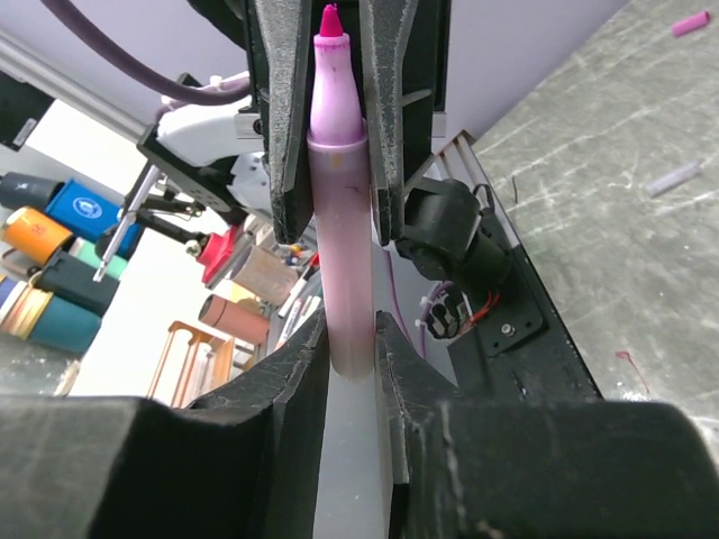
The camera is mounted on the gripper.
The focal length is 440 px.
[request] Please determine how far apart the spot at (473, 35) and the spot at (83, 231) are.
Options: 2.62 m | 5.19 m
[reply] 2.62 m
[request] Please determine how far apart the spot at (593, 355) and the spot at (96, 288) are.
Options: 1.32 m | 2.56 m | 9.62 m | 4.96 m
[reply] 2.56 m
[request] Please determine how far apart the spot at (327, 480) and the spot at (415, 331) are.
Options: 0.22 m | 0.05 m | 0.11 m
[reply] 0.22 m
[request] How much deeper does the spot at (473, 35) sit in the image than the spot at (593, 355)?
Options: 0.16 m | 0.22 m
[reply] 0.22 m
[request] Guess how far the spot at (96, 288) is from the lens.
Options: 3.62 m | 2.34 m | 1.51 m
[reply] 2.34 m
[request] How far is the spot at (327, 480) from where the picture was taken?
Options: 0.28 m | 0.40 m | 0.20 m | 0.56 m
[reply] 0.56 m
